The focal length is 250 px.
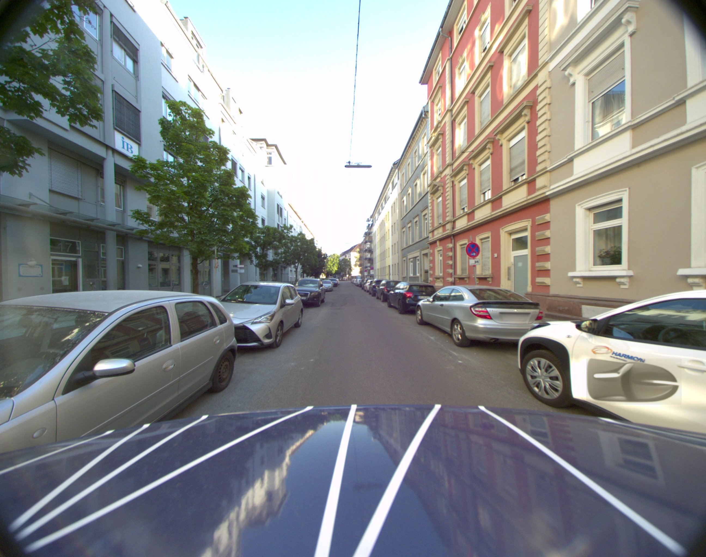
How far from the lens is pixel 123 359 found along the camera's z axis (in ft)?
7.15

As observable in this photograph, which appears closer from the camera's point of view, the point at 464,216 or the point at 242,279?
the point at 464,216

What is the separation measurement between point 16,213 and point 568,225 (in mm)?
15614

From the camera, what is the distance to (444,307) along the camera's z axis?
6.57 meters

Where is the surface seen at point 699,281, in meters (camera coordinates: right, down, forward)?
(6.44, 0.01, 4.62)

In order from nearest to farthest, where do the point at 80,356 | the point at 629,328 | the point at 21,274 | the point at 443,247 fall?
the point at 80,356 → the point at 629,328 → the point at 21,274 → the point at 443,247

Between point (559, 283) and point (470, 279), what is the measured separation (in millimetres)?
5612

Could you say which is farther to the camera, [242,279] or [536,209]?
[242,279]

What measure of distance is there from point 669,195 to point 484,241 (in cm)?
725

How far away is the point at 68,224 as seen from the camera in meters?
7.83

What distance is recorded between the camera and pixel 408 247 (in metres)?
26.6

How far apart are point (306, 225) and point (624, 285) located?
62.2m

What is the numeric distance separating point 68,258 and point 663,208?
1735 cm

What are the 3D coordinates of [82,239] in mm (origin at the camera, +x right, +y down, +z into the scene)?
(-10390, -1591, 9473)

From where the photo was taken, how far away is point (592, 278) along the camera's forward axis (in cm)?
665

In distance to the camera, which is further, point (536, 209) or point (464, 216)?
point (464, 216)

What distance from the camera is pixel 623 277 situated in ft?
20.0

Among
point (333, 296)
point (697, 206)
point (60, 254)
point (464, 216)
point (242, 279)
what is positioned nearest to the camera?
point (697, 206)

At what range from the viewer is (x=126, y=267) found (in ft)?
36.9

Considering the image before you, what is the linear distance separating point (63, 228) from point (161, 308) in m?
10.1

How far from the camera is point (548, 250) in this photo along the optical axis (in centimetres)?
823

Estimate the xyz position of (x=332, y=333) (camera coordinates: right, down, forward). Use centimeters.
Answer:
(-67, 163, 768)

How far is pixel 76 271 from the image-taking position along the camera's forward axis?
11.2 metres
